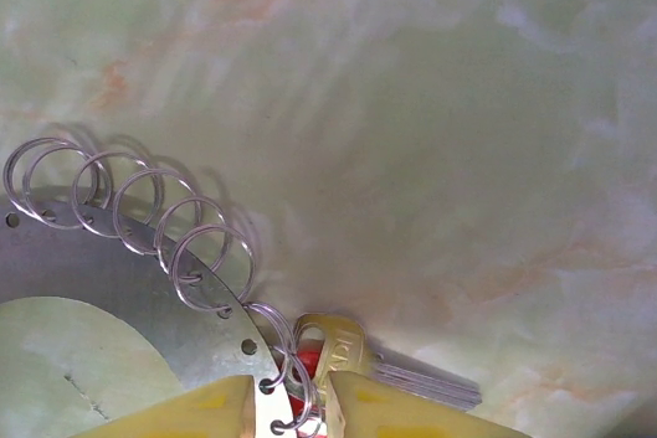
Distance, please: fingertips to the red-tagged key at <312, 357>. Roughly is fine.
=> Roughly 0.04 meters.
